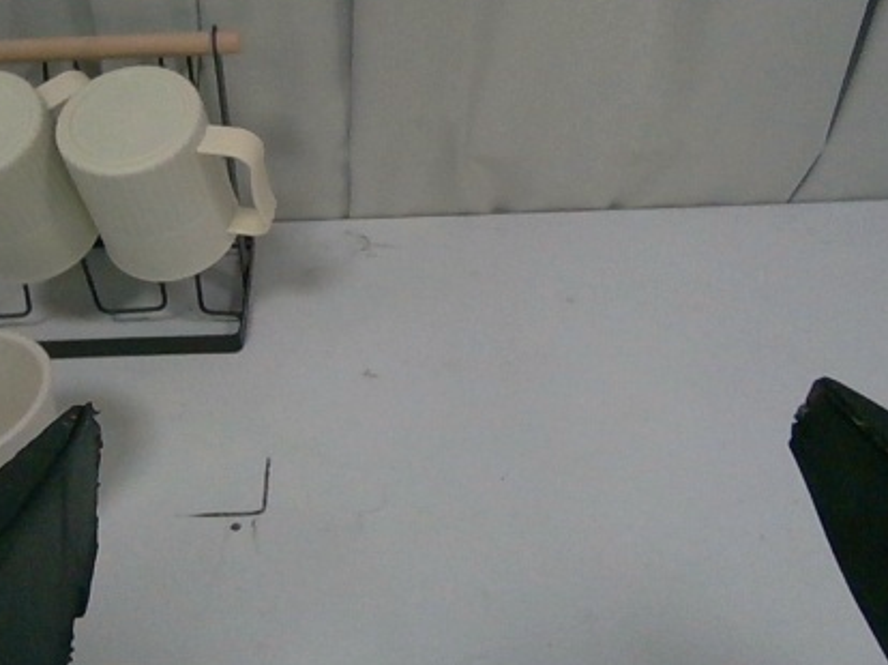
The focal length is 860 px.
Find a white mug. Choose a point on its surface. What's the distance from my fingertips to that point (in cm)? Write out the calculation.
Where the fingertips would meet: at (411, 410), depth ≈ 10.0 cm
White mug: at (140, 144), depth ≈ 42.1 cm
Forward = object depth - fingertip depth = 42.1 - 10.0 = 32.1 cm
Right of the fingertips ≈ -10.8 cm
Down from the fingertips ≈ -5.9 cm
Straight-line distance = √(forward² + right² + down²) = √(32.1² + (-10.8)² + (-5.9)²) = 34.4 cm
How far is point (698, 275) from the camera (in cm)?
57.6
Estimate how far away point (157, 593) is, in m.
0.376
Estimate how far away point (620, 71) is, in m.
0.572
